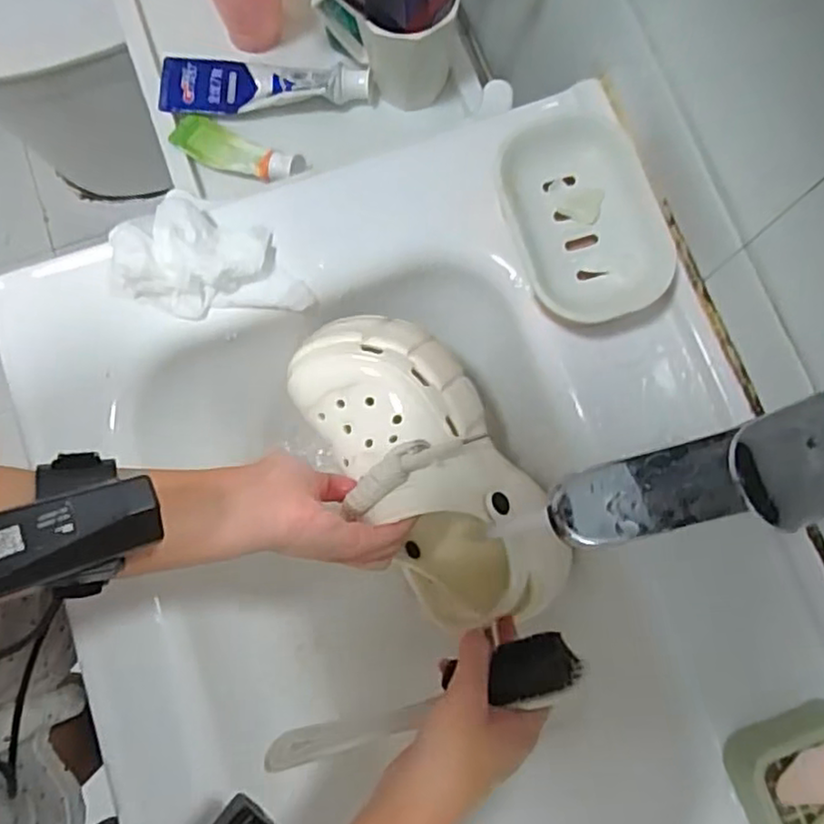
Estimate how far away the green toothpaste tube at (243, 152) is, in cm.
59.0
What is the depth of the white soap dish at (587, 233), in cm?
44.7
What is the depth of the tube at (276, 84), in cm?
61.1
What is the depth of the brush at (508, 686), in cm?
41.1
